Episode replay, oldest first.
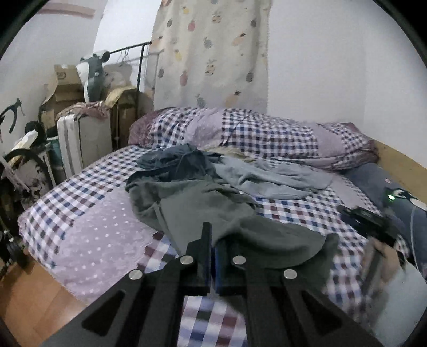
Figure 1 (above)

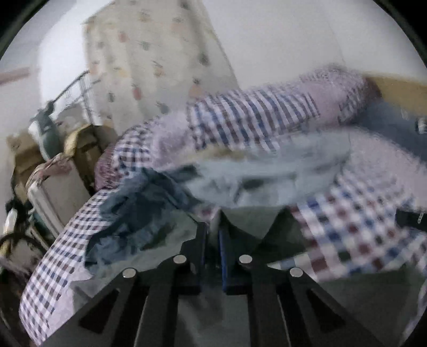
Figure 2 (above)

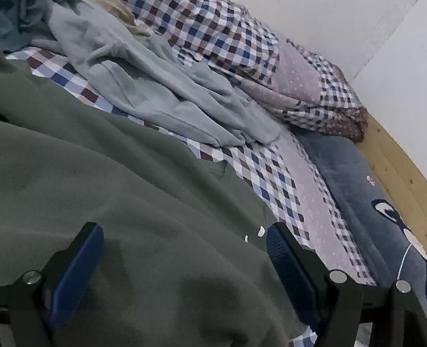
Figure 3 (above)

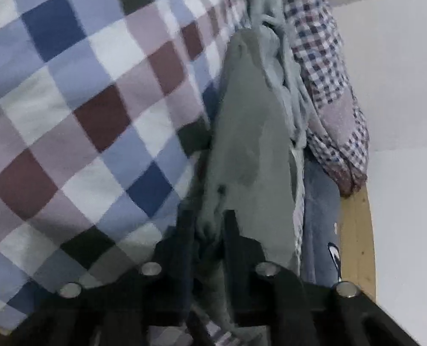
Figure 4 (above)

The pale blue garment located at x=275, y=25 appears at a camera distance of 452 mm.
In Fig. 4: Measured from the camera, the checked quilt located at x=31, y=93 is 82 mm away.
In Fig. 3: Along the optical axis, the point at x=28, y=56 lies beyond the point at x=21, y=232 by 152 mm.
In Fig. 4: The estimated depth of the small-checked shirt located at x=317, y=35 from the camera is 791 mm.
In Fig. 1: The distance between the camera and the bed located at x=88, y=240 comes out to 305 mm.
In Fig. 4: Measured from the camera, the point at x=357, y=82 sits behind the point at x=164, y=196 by 1179 mm.
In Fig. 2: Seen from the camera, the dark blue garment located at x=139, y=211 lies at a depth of 361 mm.
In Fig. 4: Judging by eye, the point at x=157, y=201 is 151 mm from the camera.
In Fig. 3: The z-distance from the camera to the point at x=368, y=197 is 795 mm.
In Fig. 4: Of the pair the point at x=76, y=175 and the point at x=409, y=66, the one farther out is the point at x=409, y=66.
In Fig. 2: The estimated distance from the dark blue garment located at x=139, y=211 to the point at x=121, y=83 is 1266 mm.
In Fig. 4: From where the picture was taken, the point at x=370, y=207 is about 1364 mm away.
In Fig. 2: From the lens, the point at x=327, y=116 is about 617 mm away.
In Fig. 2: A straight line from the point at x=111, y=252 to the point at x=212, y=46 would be 1325 mm long.
